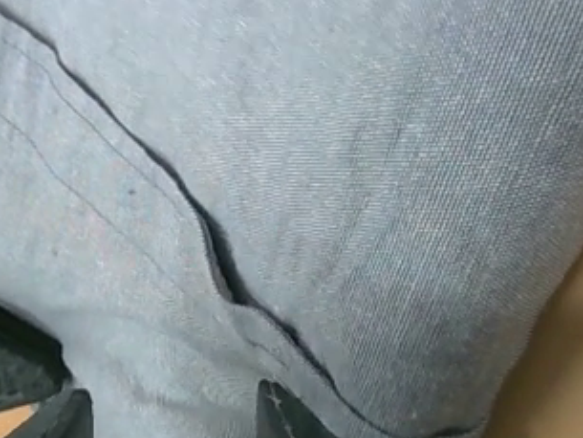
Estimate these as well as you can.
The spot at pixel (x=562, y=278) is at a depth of 4.1 in.
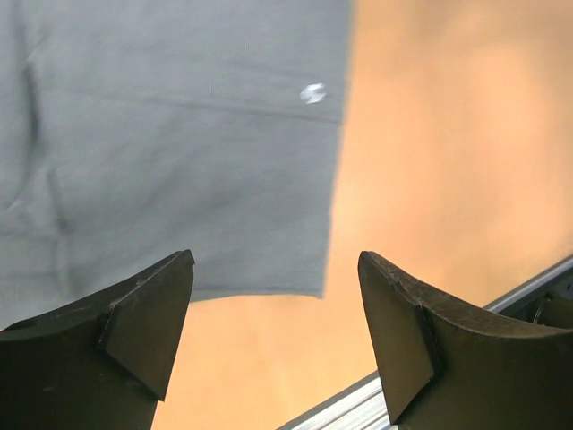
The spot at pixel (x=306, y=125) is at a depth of 9.8 in.
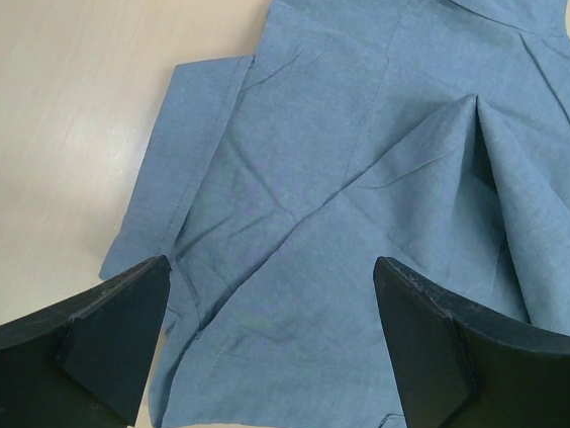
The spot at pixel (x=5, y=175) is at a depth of 9.0 in.
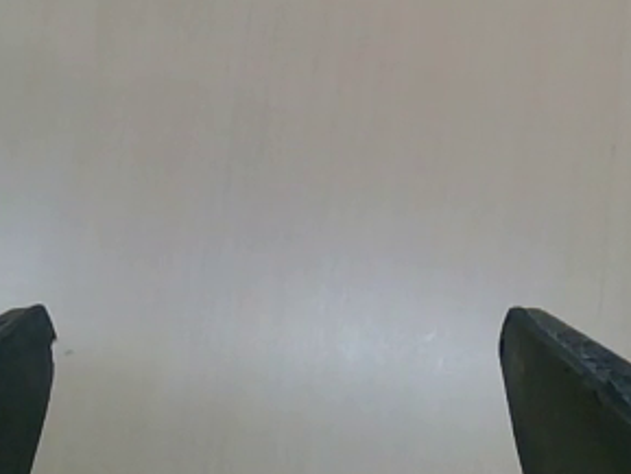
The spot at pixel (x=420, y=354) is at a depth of 14.4 in.
